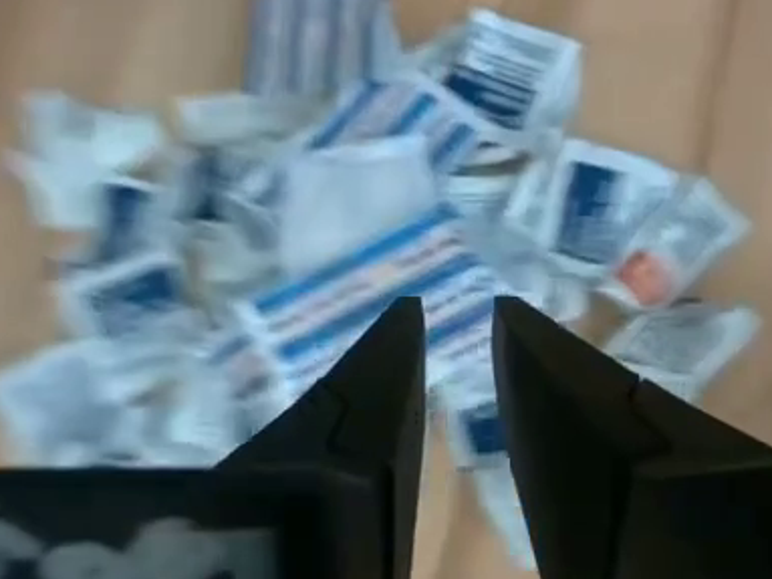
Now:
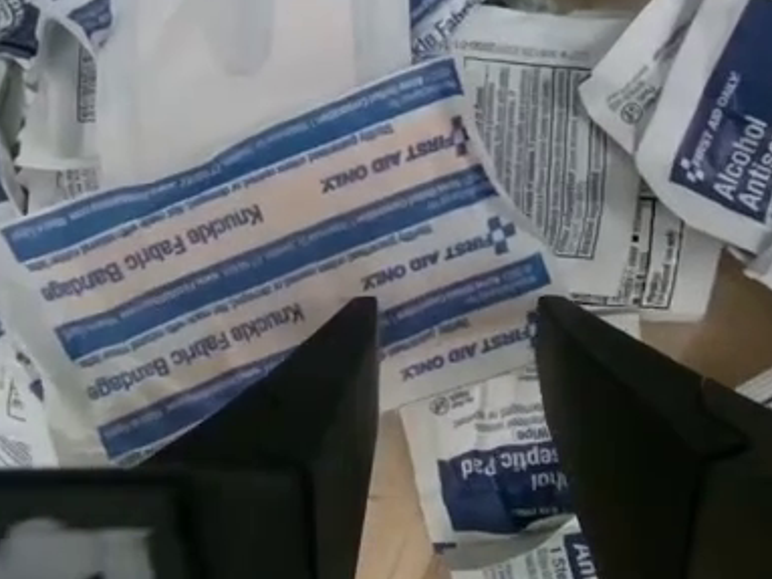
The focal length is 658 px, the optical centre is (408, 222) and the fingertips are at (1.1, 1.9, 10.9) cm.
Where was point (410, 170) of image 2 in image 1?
[439, 255]
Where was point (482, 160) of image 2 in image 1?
[471, 247]
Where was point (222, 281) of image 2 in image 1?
[352, 318]
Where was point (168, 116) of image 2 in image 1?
[318, 239]
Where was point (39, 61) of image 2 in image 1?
[225, 223]
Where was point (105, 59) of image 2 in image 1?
[285, 214]
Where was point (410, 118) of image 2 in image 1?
[435, 231]
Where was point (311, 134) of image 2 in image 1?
[390, 242]
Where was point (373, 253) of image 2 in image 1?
[426, 297]
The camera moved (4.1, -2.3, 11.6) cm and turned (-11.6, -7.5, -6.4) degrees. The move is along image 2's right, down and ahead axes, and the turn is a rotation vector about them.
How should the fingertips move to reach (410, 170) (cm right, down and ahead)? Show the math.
Same point in image 1: (439, 255)
Lens distortion: small
With the camera's turn undone = (439, 255) rotated by (11.6, 7.5, 6.4) degrees = (531, 129)
Disparity in x = 531 − 410 = 121 px
Pixels from centre = 531 − 408 = 123 px
Depth = (focal length × move right − pixels from centre × move ahead) ÷ disparity = (658 × 4.1 − 123 × 11.6) ÷ 121 = (2697.8 − 1426.8) ÷ 121 = 1271 ÷ 121 = 10.5 cm
Right of the camera = (x − centre x) × depth ÷ focal length = (410 − 408) × 10.5 ÷ 658 = 0.0 cm
Down from the camera = (y − centre y) × depth ÷ focal length = (170 − 222) × 10.5 ÷ 658 = -0.8 cm
From the fingertips = (right, down, depth) − fingertips = (0.0, -0.8, 10.5) − (1.1, 1.9, 10.9) = (-1.1, -2.7, -0.4) cm
Would the fingertips close on that exact spot? no
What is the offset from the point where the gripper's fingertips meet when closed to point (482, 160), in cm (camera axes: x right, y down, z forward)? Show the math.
Same point in image 1: (471, 247)
Lens distortion: small
With the camera's turn undone = (471, 247) rotated by (11.6, 7.5, 6.4) degrees = (565, 124)
Disparity in x = 565 − 482 = 83 px
Pixels from centre = 565 − 408 = 157 px
Depth = (focal length × move right − pixels from centre × move ahead) ÷ disparity = (658 × 4.1 − 157 × 11.6) ÷ 83 = (2697.8 − 1821.2) ÷ 83 = 876.6 ÷ 83 = 10.6 cm
Right of the camera = (x − centre x) × depth ÷ focal length = (482 − 408) × 10.6 ÷ 658 = 1.2 cm
Down from the camera = (y − centre y) × depth ÷ focal length = (160 − 222) × 10.6 ÷ 658 = -1.0 cm
From the fingertips = (right, down, depth) − fingertips = (1.2, -1.0, 10.6) − (1.1, 1.9, 10.9) = (0.1, -2.9, -0.3) cm
Would the fingertips close on that exact spot? no
